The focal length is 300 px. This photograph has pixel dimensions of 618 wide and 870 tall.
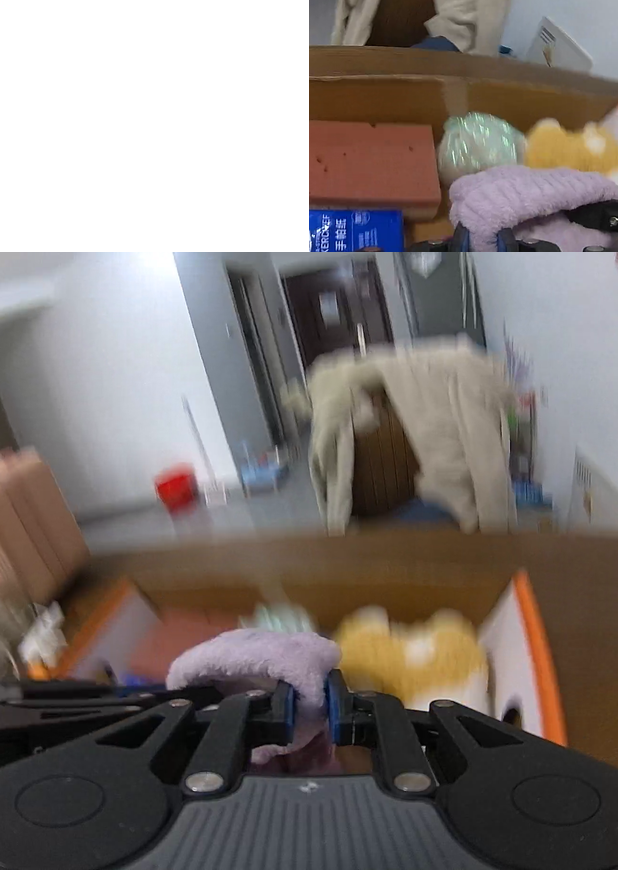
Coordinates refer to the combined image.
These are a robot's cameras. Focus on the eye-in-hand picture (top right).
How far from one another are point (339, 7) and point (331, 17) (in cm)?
163.5

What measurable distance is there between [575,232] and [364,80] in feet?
0.551

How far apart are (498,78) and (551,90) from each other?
0.462 ft

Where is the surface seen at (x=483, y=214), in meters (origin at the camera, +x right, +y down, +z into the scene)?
(0.009, 0.040, 0.130)

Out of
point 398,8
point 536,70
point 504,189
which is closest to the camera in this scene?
point 504,189

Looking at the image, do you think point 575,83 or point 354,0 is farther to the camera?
point 354,0

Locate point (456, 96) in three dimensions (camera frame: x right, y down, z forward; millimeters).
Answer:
(-5, -23, 230)

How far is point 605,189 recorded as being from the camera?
0.150 meters

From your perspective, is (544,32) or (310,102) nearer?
(310,102)

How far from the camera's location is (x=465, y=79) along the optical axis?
227mm

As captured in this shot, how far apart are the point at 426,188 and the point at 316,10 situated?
2.553 meters

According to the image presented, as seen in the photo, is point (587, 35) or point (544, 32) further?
point (544, 32)

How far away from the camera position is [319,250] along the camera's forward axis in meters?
0.139

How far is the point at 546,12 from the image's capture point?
4.276ft

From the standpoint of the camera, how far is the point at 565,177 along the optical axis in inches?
5.97

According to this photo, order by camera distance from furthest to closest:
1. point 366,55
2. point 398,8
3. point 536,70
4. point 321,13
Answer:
point 321,13 > point 398,8 > point 536,70 > point 366,55

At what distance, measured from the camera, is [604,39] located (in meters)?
0.948

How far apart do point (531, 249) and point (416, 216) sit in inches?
4.22

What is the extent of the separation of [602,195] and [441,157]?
111mm

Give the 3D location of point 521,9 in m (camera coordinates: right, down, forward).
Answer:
(0.310, -0.645, 1.514)

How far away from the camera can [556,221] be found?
0.497ft

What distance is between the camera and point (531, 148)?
22.6 cm

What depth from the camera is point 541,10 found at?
134.0 cm
